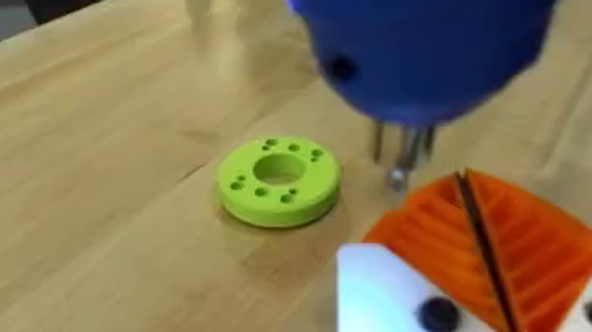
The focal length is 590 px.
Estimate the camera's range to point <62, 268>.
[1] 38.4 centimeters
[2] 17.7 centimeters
1
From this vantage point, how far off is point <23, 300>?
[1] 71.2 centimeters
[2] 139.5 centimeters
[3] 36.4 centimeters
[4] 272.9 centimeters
3
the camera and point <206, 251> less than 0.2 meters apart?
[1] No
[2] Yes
1
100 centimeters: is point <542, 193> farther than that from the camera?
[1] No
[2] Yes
1
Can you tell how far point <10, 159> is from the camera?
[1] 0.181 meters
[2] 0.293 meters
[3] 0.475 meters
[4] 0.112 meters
3
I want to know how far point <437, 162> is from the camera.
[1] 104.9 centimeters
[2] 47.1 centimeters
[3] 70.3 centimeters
2
